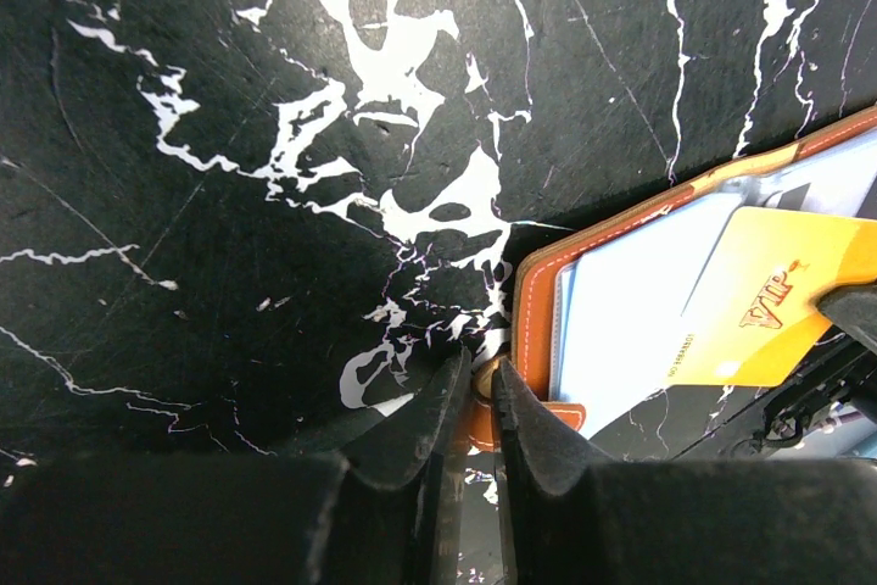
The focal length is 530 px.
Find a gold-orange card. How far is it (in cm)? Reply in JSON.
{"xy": [789, 255], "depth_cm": 16.3}
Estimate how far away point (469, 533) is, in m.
0.228
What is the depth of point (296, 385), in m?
0.124
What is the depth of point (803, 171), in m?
0.155
